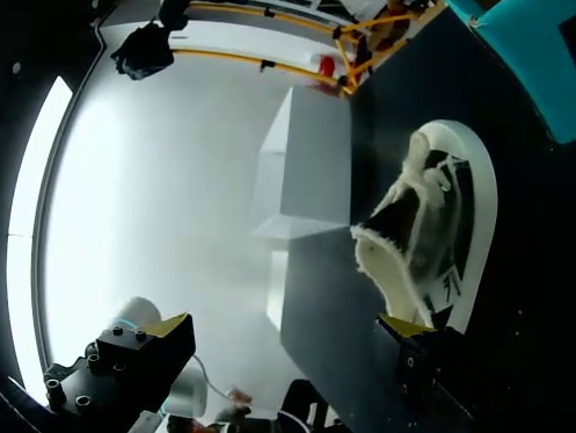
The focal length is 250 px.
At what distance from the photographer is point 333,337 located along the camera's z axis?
0.447 meters

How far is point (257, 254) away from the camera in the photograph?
64.57 inches

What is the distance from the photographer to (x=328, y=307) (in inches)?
19.34

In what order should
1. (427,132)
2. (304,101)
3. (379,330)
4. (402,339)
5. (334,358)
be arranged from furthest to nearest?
1. (304,101)
2. (334,358)
3. (427,132)
4. (379,330)
5. (402,339)

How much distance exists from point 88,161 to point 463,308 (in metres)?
2.158

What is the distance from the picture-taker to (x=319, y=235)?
1.981 feet

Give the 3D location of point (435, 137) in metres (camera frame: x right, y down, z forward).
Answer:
(0.145, -0.080, 0.202)

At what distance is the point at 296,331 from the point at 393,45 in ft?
6.728

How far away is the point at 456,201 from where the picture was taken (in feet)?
0.581

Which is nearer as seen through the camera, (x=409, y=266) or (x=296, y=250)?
(x=409, y=266)

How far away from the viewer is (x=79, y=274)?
4.178 ft

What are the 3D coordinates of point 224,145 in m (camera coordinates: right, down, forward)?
(-0.459, -0.518, 1.690)

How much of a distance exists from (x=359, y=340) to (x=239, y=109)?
182.0 cm

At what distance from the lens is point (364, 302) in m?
0.374

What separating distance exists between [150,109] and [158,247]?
1.085 m

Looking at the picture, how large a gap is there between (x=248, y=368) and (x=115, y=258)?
1224 millimetres

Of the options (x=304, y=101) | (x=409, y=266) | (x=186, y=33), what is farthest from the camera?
(x=186, y=33)

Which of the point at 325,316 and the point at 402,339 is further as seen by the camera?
the point at 325,316

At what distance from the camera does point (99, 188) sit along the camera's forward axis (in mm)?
1402

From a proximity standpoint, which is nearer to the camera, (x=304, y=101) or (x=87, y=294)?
(x=304, y=101)

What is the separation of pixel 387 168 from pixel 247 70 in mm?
1978

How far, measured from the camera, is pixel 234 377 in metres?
1.437

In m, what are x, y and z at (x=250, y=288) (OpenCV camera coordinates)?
(-0.252, 0.485, 1.598)
